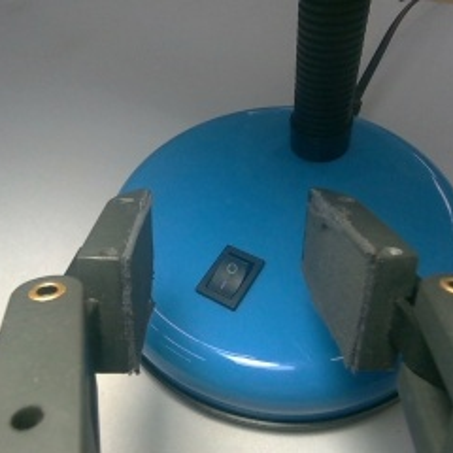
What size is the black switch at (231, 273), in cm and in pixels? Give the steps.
True size: about 1.9 cm
Endpoints: (215, 298), (246, 253)
Apparent size = sqrt((246 - 215)^2 + (298 - 253)^2) = 55 px
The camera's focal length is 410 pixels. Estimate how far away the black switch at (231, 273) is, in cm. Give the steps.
Distance = focal length * true size / apparent size = 410 * 1.9 / 55 = 14.2 cm
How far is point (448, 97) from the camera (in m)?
0.218
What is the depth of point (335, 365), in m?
0.119
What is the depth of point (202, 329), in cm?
12.8
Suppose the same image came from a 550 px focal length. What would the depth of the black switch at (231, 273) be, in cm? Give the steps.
Distance = focal length * true size / apparent size = 550 * 1.9 / 55 = 19.0 cm
